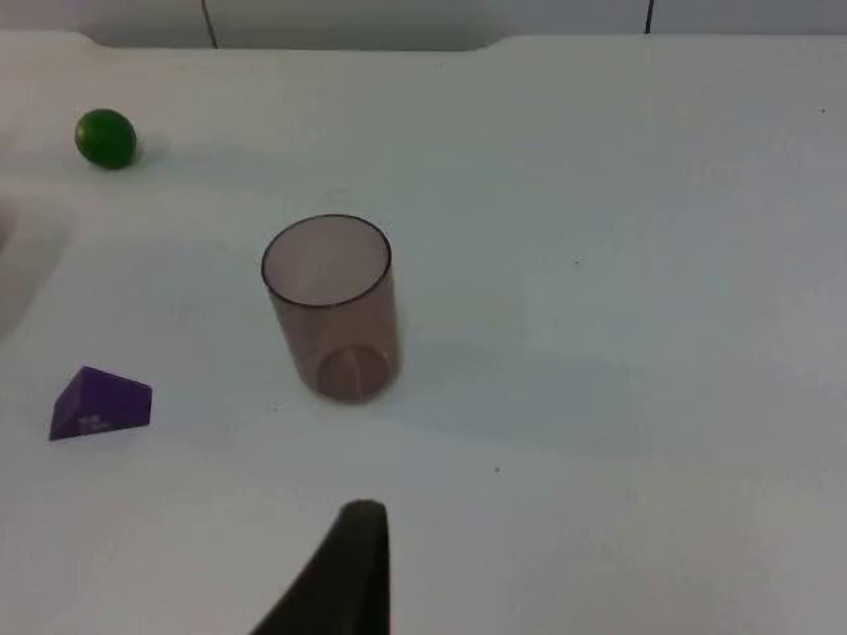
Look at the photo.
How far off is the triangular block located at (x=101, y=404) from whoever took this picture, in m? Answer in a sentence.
The depth of the triangular block located at (x=101, y=404) is 0.465 m.
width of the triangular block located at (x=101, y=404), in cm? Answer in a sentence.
The breadth of the triangular block located at (x=101, y=404) is about 3.8 cm.
